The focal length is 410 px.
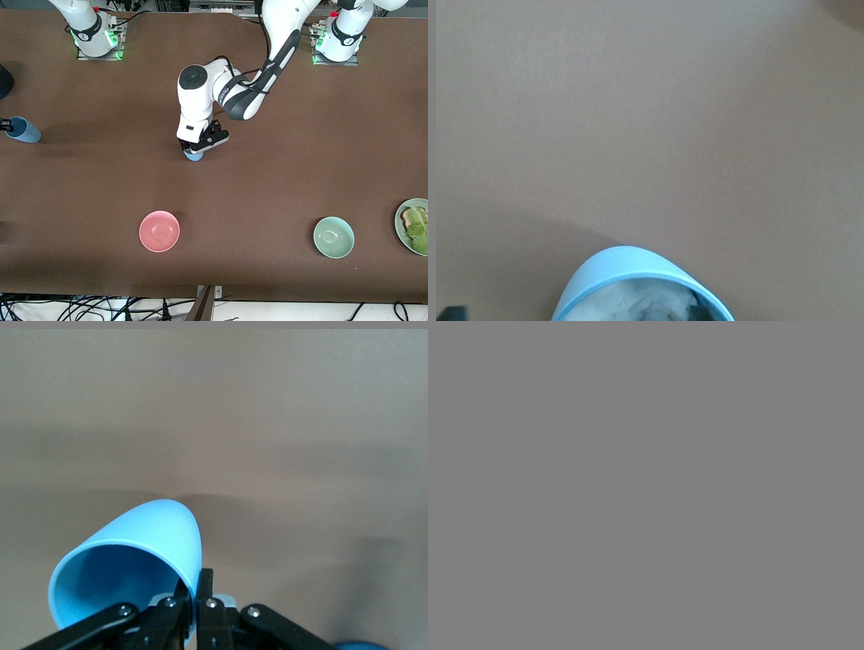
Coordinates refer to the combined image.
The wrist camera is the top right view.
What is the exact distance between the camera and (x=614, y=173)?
254 mm

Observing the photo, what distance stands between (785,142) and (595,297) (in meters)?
0.159

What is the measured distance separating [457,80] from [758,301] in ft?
0.763

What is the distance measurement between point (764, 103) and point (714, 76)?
0.036 metres

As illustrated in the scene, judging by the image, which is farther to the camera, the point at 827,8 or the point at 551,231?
the point at 827,8

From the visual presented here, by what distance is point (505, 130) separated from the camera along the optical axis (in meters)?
0.244

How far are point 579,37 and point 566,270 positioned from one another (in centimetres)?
14.4

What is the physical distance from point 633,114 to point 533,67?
0.068 meters

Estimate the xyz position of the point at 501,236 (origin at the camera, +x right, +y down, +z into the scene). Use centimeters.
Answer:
(-9.1, 4.7, 24.3)

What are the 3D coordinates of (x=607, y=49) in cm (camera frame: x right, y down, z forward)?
(-2.7, -6.9, 25.3)

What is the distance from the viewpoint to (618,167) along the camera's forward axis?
0.834 ft

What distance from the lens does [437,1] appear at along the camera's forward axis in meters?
0.237

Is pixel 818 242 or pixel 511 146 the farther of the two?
pixel 818 242

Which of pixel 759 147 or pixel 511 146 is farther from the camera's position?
pixel 759 147

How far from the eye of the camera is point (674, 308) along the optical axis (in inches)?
7.08

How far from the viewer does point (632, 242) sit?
0.835 ft

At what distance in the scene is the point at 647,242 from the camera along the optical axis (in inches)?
10.08

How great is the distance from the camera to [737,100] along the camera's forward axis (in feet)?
0.869

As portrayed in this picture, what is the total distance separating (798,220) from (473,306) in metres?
0.210

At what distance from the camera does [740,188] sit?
0.265 metres

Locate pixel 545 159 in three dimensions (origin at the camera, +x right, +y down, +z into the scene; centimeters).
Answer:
(-6.4, -0.1, 24.7)
